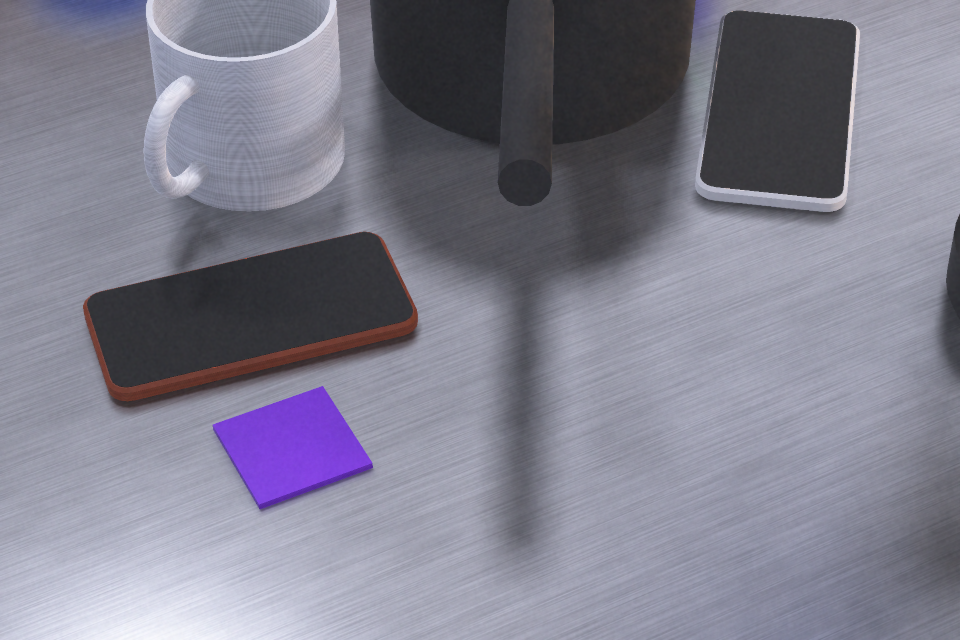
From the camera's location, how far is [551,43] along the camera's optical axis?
3.321 ft

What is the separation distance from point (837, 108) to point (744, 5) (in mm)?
107

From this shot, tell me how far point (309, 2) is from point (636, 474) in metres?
0.29

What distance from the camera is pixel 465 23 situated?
1070mm

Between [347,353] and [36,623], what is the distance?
0.634ft

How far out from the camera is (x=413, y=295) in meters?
1.03

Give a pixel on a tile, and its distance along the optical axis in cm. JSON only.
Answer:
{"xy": [292, 447], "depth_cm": 96.0}

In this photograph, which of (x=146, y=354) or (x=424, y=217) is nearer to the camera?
(x=146, y=354)

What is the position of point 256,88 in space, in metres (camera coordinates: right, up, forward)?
(-0.102, 0.106, 1.029)

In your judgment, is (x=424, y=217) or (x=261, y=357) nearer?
(x=261, y=357)

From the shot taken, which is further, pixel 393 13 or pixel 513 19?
pixel 393 13

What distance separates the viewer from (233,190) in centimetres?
107.0

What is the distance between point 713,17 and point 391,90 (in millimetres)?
181

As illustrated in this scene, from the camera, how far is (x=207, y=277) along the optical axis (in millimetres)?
1031

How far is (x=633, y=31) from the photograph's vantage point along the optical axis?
1082 millimetres

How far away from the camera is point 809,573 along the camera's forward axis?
0.91 m

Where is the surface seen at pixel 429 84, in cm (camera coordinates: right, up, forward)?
(-2.5, 11.6, 111.0)

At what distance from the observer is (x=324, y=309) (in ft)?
3.33
